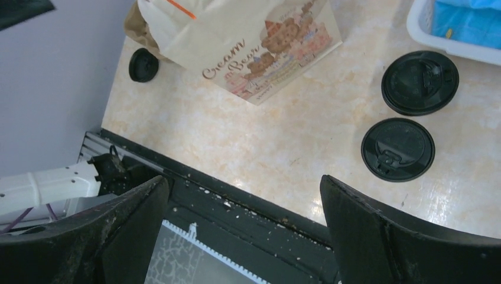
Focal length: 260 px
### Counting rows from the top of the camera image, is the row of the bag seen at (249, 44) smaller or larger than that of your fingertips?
smaller

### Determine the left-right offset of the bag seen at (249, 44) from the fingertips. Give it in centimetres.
right: 0.3

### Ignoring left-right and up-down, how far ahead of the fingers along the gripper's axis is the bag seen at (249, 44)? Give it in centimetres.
26.1

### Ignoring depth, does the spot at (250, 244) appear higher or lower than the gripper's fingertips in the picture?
lower

